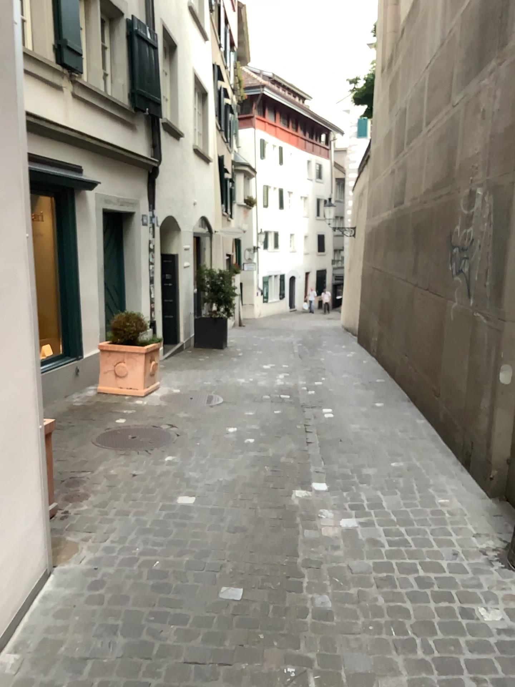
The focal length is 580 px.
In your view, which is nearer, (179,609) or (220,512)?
(179,609)

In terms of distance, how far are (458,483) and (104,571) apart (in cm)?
236

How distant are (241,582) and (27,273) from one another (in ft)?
5.48

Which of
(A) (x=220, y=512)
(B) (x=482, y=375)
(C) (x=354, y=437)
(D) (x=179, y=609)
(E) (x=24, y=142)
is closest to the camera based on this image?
(E) (x=24, y=142)

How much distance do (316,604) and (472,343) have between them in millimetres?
2348

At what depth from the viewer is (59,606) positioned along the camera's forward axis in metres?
2.44

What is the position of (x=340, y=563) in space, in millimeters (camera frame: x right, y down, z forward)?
(409, 1107, 2875)

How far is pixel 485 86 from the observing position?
395 cm

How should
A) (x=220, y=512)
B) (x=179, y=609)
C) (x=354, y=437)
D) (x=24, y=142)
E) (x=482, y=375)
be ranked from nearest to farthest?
(x=24, y=142)
(x=179, y=609)
(x=220, y=512)
(x=482, y=375)
(x=354, y=437)

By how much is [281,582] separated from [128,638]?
763mm

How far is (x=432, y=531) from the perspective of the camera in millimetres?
3195

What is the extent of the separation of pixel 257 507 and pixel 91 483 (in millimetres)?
1119

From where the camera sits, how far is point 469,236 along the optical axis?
426cm

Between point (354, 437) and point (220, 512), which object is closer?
point (220, 512)

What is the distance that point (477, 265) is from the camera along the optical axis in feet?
13.5

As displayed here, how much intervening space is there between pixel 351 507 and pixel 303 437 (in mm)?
1393

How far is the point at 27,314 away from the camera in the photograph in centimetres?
232

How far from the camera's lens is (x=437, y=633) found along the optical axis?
7.70ft

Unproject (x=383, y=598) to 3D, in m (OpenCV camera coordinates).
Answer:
(0.56, 1.15, 2.58)

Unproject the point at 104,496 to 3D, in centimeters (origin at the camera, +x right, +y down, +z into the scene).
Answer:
(-95, 96, 357)

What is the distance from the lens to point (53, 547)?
2719mm

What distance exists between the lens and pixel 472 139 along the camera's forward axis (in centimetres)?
424
